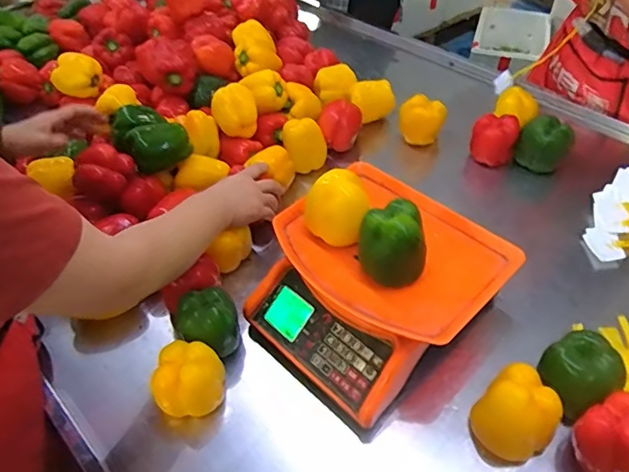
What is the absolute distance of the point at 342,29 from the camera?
138.0 cm

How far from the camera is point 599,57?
3.353ft

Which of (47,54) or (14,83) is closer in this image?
(14,83)

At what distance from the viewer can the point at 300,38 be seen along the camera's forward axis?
3.987ft

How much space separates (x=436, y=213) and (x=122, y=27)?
882 millimetres

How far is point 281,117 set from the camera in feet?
3.33

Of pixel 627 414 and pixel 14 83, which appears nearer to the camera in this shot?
pixel 627 414

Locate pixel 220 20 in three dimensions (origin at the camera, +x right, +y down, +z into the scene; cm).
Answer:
(-22.0, -50.3, 120.1)

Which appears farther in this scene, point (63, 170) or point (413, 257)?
point (63, 170)

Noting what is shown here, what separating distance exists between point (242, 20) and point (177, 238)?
745mm

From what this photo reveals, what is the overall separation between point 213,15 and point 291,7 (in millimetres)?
243

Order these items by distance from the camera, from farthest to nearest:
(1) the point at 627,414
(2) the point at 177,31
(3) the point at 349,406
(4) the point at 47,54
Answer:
(4) the point at 47,54
(2) the point at 177,31
(3) the point at 349,406
(1) the point at 627,414

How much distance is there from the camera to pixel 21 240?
43.5 centimetres

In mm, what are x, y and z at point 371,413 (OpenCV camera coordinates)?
(68, 212, 613)

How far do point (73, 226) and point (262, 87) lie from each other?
575 millimetres

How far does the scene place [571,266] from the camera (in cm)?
82.0

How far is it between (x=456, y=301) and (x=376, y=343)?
111 mm

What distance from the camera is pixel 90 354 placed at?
76.7cm

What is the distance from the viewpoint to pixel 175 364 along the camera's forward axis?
2.084 feet

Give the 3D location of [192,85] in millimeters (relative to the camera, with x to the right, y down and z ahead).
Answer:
(-249, -309, 1053)

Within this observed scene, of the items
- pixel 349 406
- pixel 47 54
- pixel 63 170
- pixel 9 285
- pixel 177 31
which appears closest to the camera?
pixel 9 285

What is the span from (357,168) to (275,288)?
23.2 cm

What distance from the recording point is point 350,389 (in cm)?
63.3
